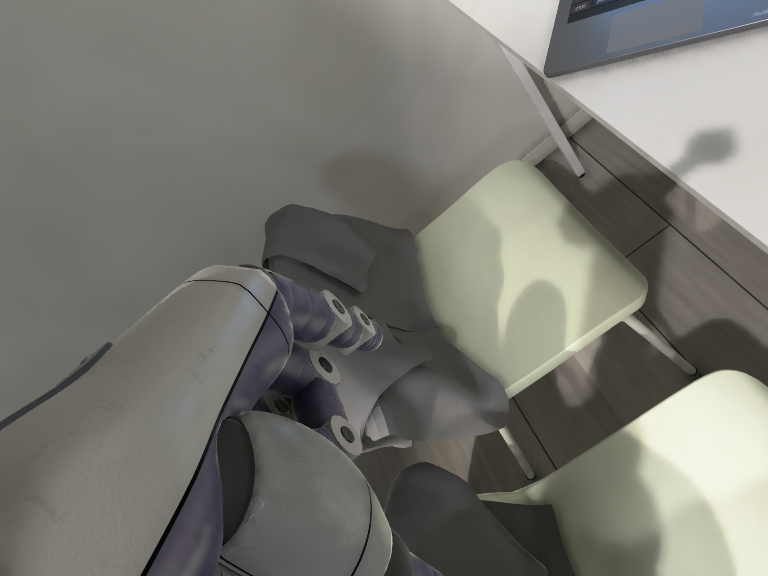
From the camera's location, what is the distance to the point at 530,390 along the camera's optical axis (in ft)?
4.460

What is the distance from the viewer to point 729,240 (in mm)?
1221

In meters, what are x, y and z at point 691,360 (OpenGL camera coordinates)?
(0.679, -0.160, -1.167)

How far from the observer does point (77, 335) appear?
59.55 inches

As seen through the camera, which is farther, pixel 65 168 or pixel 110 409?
pixel 65 168

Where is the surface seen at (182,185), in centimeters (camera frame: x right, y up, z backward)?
(-49.7, 25.3, -130.5)

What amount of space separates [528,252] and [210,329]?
0.961 m

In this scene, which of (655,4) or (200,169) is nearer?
(655,4)

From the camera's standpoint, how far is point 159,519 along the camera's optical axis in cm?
7.3

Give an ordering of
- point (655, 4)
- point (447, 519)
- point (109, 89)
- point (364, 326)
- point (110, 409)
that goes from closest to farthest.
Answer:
point (110, 409), point (364, 326), point (447, 519), point (655, 4), point (109, 89)

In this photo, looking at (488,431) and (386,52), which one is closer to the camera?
(488,431)

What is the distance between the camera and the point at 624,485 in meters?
0.754

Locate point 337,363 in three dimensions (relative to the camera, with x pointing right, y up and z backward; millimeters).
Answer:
(-66, -108, -753)

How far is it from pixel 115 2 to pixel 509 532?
113.9cm

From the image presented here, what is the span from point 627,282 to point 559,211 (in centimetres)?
20.8

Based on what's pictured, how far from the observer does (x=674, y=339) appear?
1205mm

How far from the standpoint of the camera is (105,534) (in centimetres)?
6.8

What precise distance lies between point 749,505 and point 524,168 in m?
0.704

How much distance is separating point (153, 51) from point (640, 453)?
115.1 centimetres

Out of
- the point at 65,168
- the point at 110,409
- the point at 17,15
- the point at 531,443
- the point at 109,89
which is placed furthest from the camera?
the point at 531,443

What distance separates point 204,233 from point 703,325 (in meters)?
1.241

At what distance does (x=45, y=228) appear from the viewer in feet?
4.140

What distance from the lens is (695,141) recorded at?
579 millimetres
